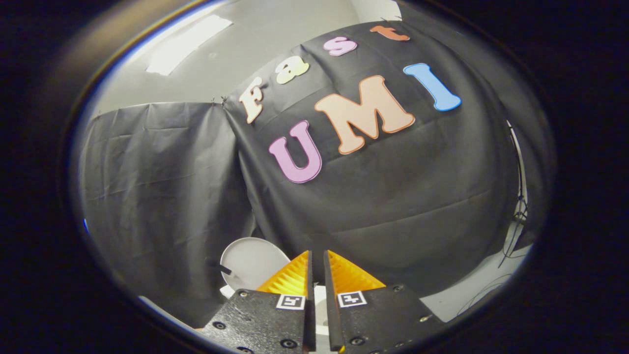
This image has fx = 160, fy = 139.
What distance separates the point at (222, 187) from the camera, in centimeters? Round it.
approximately 89 centimeters
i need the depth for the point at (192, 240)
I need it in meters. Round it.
approximately 0.58 meters
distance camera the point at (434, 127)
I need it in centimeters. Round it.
approximately 45 centimeters
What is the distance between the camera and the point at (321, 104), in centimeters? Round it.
approximately 70 centimeters
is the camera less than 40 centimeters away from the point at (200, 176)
no
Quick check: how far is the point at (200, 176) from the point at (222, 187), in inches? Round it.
approximately 7 inches
